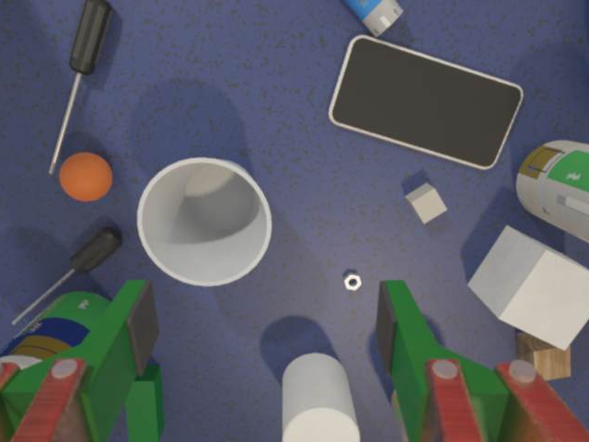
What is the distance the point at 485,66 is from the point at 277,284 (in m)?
0.248

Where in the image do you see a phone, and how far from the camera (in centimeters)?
[423, 102], 36.6 centimeters

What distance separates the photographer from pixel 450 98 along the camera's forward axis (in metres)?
0.366

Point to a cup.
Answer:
(204, 221)

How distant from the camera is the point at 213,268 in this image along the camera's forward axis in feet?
1.117

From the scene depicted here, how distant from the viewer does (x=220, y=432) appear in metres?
0.458

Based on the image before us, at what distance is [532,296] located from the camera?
0.355 meters

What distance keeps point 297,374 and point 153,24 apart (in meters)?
0.312

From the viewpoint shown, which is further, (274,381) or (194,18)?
(274,381)

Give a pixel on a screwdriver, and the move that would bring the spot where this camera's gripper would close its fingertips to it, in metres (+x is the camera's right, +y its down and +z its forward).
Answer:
(85,52), offset (-0.146, -0.147, 0.212)

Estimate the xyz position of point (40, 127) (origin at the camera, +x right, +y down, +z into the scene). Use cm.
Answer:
(-20.5, -7.5, 37.2)

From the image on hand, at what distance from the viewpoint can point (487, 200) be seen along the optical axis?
398mm

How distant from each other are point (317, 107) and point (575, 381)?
0.363 m

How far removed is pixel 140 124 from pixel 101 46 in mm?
63

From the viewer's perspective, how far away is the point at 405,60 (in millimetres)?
357

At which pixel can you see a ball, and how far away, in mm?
(86,177), 347 mm

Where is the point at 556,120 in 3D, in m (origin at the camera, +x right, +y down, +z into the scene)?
(0.214, -0.082, 0.381)

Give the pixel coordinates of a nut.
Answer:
(355, 284)

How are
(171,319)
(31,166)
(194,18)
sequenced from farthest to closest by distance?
(171,319) > (31,166) > (194,18)

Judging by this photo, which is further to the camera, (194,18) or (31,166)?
(31,166)

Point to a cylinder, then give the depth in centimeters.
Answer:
[317, 401], 36.7 centimeters

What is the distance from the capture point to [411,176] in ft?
1.282

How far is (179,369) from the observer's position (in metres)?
0.437
